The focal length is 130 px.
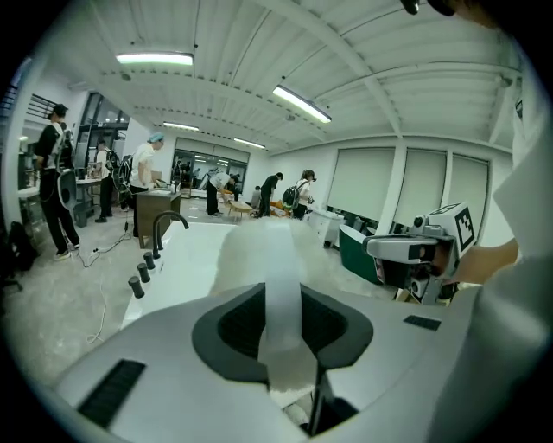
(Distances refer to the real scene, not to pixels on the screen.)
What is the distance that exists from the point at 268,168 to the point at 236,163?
1332 mm

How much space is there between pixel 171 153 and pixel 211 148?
5.139ft

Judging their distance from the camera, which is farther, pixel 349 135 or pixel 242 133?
pixel 242 133

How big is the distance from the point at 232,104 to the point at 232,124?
1.108 metres

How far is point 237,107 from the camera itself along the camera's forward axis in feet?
8.190

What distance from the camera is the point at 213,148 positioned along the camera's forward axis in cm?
445.3

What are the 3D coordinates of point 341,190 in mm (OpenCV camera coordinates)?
(1682, -790, 3172)

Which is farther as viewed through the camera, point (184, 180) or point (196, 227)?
point (184, 180)

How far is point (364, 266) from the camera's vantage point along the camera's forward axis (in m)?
1.921

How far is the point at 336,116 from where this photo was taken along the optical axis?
2.187 metres

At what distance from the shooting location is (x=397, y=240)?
5.39 inches

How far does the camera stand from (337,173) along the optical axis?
3252 mm

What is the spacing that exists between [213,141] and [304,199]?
4361 millimetres

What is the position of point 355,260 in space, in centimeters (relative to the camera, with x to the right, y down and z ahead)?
(136.4, 69.5, 203.5)

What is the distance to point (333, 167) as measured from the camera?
328.6 centimetres

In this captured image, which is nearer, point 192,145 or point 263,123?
point 263,123

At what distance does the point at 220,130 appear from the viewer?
381.8 cm

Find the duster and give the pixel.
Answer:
(259, 249)

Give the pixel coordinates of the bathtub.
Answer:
[189, 249]
